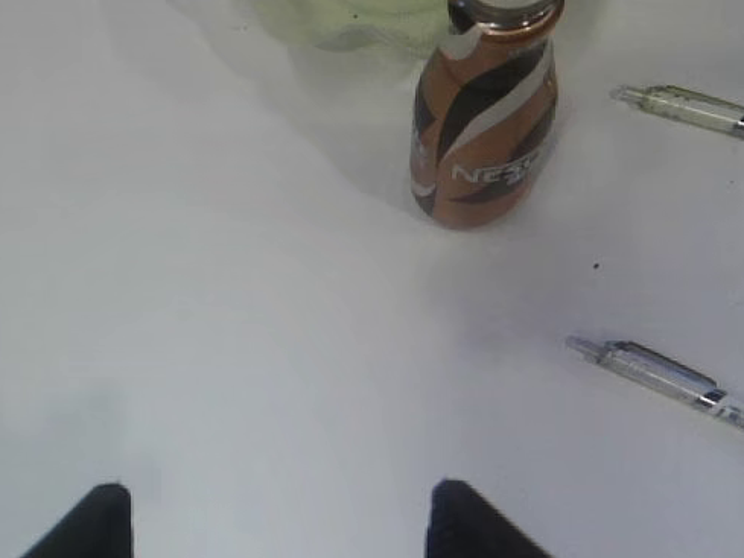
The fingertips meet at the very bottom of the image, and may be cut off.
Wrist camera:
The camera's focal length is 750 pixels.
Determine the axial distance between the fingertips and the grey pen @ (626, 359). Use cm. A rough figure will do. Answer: 21 centimetres.
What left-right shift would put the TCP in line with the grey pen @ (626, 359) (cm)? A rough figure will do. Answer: Right 16 centimetres.
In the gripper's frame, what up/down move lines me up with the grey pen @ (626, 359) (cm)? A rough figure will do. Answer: Down 6 centimetres.
